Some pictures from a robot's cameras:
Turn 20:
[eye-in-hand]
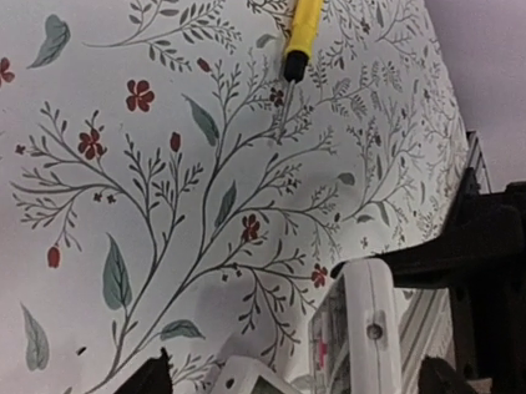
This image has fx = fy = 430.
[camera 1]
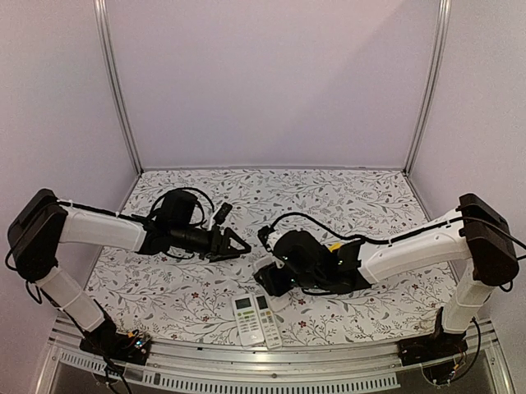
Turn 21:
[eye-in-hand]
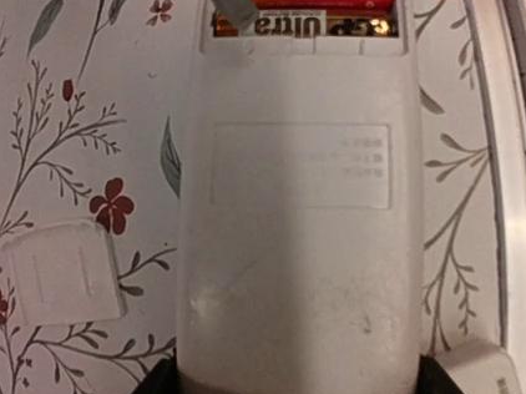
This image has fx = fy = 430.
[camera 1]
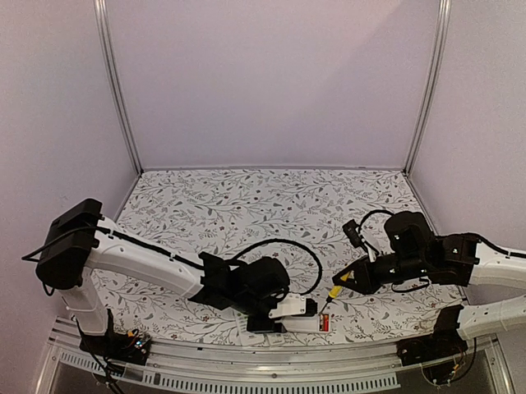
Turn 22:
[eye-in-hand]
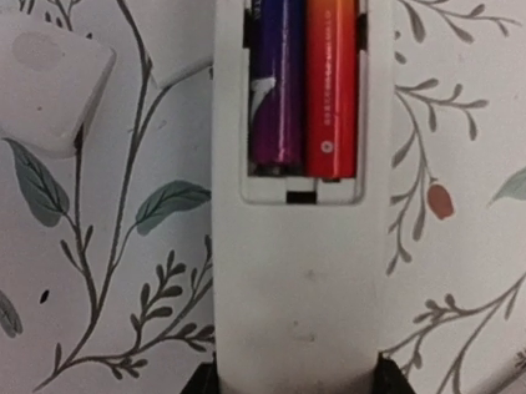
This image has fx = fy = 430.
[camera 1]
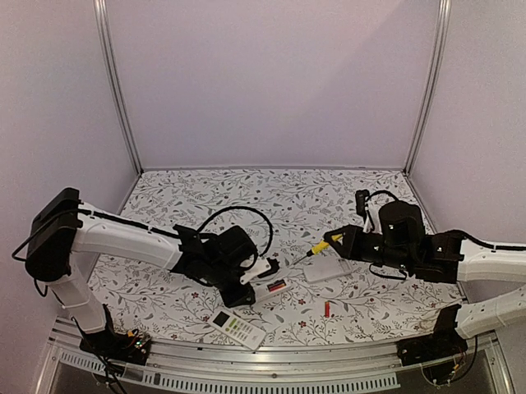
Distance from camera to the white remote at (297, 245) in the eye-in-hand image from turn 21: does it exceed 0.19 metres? No
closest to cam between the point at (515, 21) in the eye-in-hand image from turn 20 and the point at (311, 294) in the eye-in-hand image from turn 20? point at (311, 294) in the eye-in-hand image from turn 20
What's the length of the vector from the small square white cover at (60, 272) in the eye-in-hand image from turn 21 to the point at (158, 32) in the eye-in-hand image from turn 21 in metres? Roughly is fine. 0.09
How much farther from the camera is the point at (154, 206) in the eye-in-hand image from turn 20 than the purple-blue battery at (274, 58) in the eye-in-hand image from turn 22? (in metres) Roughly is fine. 0.12
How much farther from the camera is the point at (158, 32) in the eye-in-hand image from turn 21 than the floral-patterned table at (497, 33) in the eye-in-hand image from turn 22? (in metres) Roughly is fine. 0.03
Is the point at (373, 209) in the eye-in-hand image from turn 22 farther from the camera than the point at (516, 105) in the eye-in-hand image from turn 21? No
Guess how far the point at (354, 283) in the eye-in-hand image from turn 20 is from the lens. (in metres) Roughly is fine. 0.14
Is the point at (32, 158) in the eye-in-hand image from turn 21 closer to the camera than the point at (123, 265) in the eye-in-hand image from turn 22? No
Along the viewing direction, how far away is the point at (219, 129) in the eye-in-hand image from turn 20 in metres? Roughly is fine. 0.23
